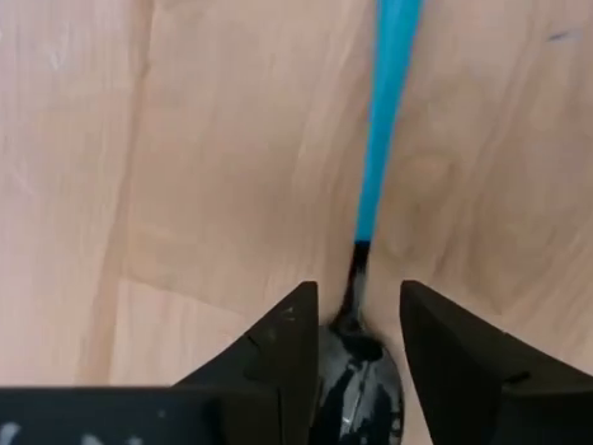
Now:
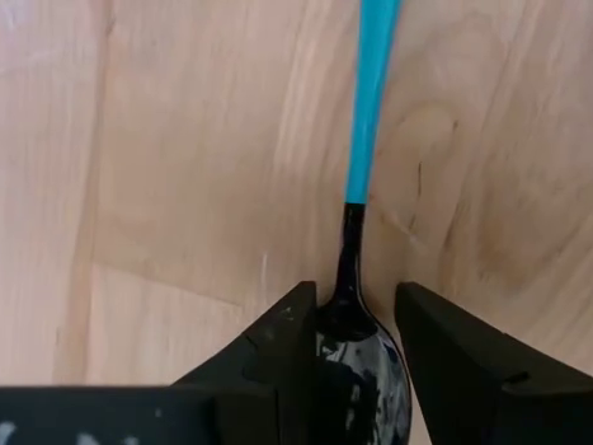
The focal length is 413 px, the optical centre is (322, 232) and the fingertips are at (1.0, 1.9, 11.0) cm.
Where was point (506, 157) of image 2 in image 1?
[493, 196]
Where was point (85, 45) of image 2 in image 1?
[121, 84]
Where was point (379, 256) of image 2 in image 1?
[381, 283]
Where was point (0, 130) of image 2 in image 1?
[39, 156]
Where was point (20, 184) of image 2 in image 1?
[56, 203]
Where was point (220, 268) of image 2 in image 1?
[237, 285]
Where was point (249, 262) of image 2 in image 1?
[263, 281]
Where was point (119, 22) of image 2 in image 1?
[154, 67]
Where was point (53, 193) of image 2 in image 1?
[86, 212]
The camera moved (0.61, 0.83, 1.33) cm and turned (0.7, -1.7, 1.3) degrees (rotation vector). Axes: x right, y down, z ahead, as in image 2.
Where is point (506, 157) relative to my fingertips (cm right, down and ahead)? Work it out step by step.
Match in image 1: (493, 196)
Lens distortion: small
With the camera's turn undone = (493, 196) rotated by (-0.7, 1.7, -1.3) degrees = (507, 197)
Disparity in y = 197 − 157 = 40 px
Pixels from centre = 197 − 232 = -35 px
Depth = (focal length × move down − pixels from centre × move ahead) ÷ disparity = (413 × 0.83 − (-35) × 1.33) ÷ 40 = (342.79 − (-46.55)) ÷ 40 = 389.34 ÷ 40 = 9.7 cm
Right of the camera = (x − centre x) × depth ÷ focal length = (506 − 322) × 9.7 ÷ 413 = 4.3 cm
Down from the camera = (y − centre y) × depth ÷ focal length = (157 − 232) × 9.7 ÷ 413 = -1.8 cm
From the fingertips = (right, down, depth) − fingertips = (4.3, -1.8, 9.7) − (1.0, 1.9, 11.0) = (3.3, -3.7, -1.3) cm
If I closed now, would that point be between the fingertips? no
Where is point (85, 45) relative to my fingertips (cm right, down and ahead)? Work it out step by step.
Match in image 1: (121, 84)
Lens distortion: small
With the camera's turn undone = (121, 84) rotated by (-0.7, 1.7, -1.3) degrees = (134, 96)
Disparity in y = 96 − 45 = 51 px
Pixels from centre = 96 − 232 = -136 px
Depth = (focal length × move down − pixels from centre × move ahead) ÷ disparity = (413 × 0.83 − (-136) × 1.33) ÷ 51 = (342.79 − (-180.88)) ÷ 51 = 523.67 ÷ 51 = 10.3 cm
Right of the camera = (x − centre x) × depth ÷ focal length = (85 − 322) × 10.3 ÷ 413 = -5.9 cm
Down from the camera = (y − centre y) × depth ÷ focal length = (45 − 232) × 10.3 ÷ 413 = -4.7 cm
From the fingertips = (right, down, depth) − fingertips = (-5.9, -4.7, 10.3) − (1.0, 1.9, 11.0) = (-6.9, -6.6, -0.7) cm
If I closed now, would that point be between the fingertips? no
